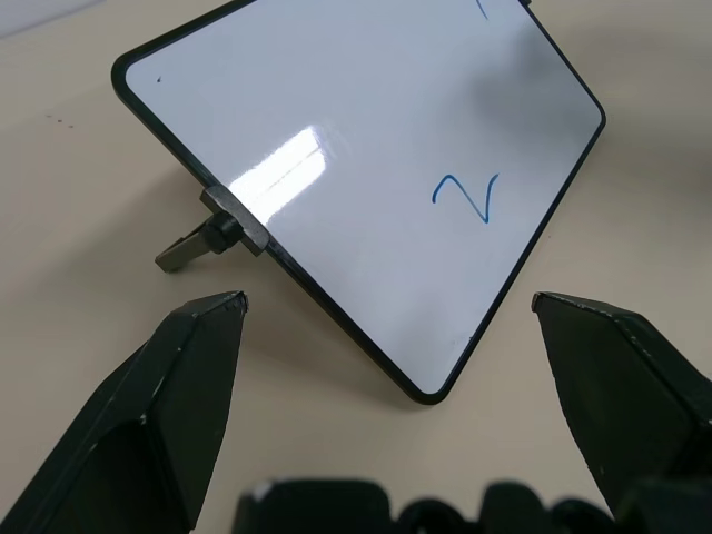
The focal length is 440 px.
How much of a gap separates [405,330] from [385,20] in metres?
0.166

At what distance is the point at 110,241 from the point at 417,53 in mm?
211

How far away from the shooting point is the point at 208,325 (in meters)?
0.078

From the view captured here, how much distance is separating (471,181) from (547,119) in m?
0.094

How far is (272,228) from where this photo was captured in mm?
179

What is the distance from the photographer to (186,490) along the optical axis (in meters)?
0.067

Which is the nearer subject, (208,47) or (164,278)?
(208,47)

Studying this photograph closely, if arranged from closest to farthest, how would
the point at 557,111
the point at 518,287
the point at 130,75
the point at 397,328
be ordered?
1. the point at 130,75
2. the point at 397,328
3. the point at 518,287
4. the point at 557,111

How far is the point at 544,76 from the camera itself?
29.7cm

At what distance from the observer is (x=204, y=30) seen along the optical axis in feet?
0.588

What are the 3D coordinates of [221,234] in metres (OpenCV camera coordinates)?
(-0.051, -0.014, 0.166)

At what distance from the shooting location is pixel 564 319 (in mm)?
92

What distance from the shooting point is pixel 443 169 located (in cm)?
23.2

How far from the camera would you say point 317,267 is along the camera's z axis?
18.5cm

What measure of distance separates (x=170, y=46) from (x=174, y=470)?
0.167 metres

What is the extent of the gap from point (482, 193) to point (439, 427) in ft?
0.417

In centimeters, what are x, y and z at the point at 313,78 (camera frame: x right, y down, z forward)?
(-2.1, -8.9, 20.2)

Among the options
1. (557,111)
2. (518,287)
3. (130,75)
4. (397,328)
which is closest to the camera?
(130,75)

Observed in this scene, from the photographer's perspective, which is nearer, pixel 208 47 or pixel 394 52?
pixel 208 47

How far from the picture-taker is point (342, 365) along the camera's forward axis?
0.216 m

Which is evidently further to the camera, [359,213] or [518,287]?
[518,287]

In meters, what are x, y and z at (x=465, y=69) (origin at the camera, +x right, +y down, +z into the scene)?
(0.064, -0.120, 0.259)
